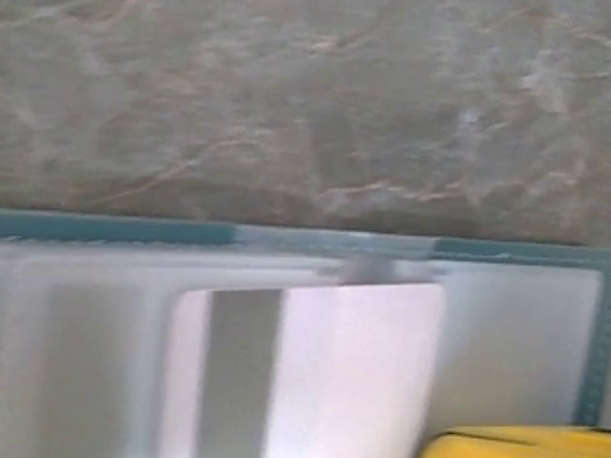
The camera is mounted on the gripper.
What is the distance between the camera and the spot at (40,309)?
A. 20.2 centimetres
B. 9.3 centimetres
B.
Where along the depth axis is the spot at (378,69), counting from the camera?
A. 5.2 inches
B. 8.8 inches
A.
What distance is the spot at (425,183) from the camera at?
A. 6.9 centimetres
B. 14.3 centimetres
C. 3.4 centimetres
B.
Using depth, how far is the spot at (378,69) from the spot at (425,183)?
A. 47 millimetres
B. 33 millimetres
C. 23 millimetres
C.
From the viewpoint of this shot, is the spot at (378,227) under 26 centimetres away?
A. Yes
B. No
A.
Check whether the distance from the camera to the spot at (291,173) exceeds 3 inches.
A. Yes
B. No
A.
